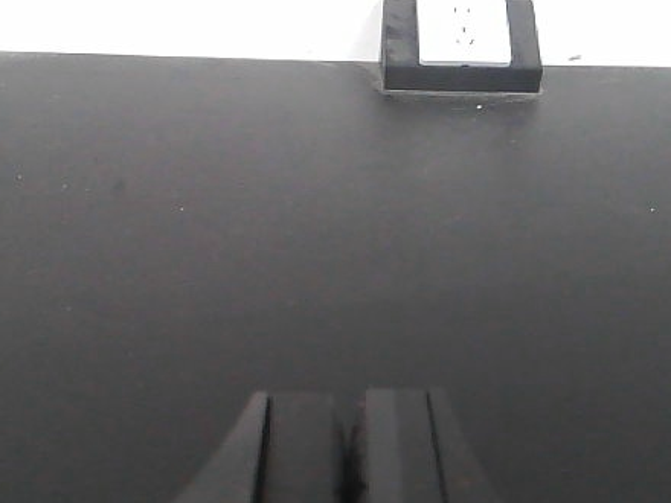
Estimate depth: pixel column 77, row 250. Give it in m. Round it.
roughly 0.45 m
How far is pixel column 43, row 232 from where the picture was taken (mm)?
roughly 462 mm
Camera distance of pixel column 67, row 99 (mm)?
roughly 662 mm
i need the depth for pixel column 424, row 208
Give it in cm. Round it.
roughly 51 cm
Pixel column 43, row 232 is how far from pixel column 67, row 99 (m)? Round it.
roughly 0.24 m
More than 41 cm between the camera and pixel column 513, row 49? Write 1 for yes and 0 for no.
1
